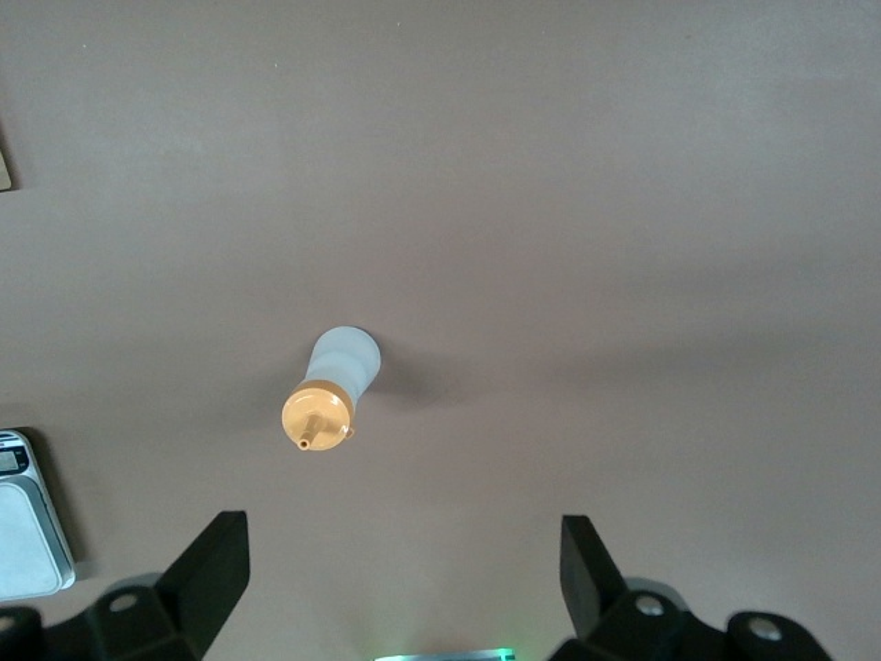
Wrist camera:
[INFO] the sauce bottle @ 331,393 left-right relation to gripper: left
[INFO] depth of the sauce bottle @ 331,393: 41.0 centimetres
